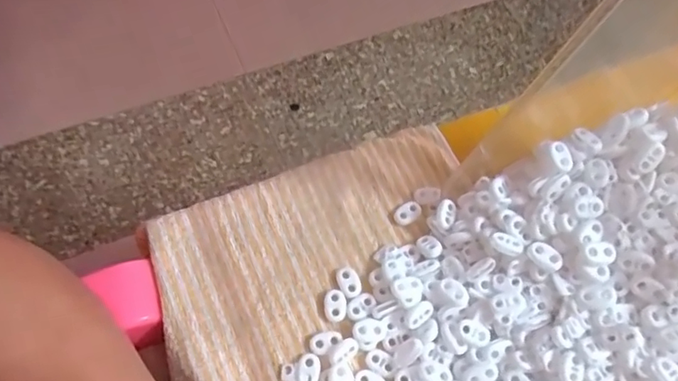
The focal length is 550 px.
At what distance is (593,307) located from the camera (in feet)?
1.113

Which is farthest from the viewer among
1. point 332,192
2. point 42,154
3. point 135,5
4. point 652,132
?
point 135,5

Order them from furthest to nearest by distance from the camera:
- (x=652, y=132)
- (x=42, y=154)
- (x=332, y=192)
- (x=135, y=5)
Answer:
(x=135, y=5), (x=42, y=154), (x=332, y=192), (x=652, y=132)

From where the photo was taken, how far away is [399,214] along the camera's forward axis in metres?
0.414

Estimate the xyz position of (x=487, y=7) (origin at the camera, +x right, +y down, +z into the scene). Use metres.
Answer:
(0.337, -0.414, 1.235)

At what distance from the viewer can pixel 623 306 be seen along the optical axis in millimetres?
342

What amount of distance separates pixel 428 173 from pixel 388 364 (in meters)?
0.155

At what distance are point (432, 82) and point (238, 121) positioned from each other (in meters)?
0.405

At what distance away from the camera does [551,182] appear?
364mm

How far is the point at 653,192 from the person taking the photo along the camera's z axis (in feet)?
1.155

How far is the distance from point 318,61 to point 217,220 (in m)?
0.777

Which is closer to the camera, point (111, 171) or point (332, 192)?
point (332, 192)

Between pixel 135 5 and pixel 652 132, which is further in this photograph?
pixel 135 5

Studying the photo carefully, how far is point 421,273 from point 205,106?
2.462ft

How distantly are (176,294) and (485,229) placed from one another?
0.219m

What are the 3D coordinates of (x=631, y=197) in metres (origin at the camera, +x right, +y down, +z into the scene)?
(0.188, 0.005, 0.351)

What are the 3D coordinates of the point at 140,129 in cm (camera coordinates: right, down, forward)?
(-35.9, -11.0, 98.7)

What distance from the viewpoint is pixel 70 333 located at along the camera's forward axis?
30.9cm

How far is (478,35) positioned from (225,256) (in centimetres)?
96.9

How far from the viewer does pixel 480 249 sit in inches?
15.03

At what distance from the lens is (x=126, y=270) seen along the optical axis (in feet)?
1.276

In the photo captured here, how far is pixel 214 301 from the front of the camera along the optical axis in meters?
0.379

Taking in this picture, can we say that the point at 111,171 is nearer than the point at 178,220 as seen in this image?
No
